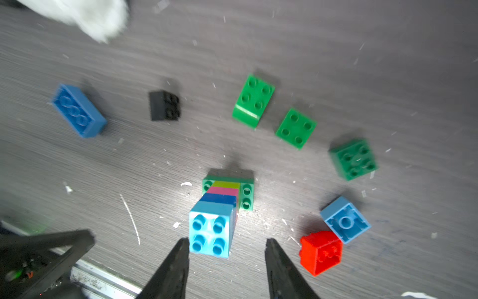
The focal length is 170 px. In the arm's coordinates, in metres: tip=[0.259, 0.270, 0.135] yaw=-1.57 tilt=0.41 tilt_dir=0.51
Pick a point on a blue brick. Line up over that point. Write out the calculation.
Blue brick: at (70, 102)
Spot straight below the gripper: (250, 187)
Error right in the image: about -0.244 m
Error up in the image: about 0.096 m
Image right, in the arm's axes = (cos(yaw), sin(yaw)) = (cos(-1.57), sin(-1.57)) = (0.001, -1.000)
Image up, in the arm's axes = (-sin(yaw), cos(yaw)) = (1.000, 0.001)
Move = error right * image right + error up * image up = -0.244 * (0.001, -1.000) + 0.096 * (1.000, 0.001) = (0.096, 0.244) m
New position = tip + move = (0.259, 0.270) + (0.096, 0.244) = (0.355, 0.514) m
Length of the move = sqrt(0.096^2 + 0.244^2) = 0.262 m
Already lined up (within 0.02 m)? 0.262 >= 0.02, so no
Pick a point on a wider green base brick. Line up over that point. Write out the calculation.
Wider green base brick: at (352, 156)
Spot straight below the gripper: (250, 187)
Error right in the image: about 0.104 m
Error up in the image: about 0.038 m
Image right, in the arm's axes = (cos(yaw), sin(yaw)) = (cos(-1.57), sin(-1.57)) = (0.001, -1.000)
Image up, in the arm's axes = (-sin(yaw), cos(yaw)) = (1.000, 0.001)
Move = error right * image right + error up * image up = 0.104 * (0.001, -1.000) + 0.038 * (1.000, 0.001) = (0.038, -0.104) m
New position = tip + move = (0.259, 0.270) + (0.038, -0.104) = (0.297, 0.166) m
Length of the move = sqrt(0.038^2 + (-0.104)^2) = 0.111 m
Already lined up (within 0.02 m)? 0.111 >= 0.02, so no
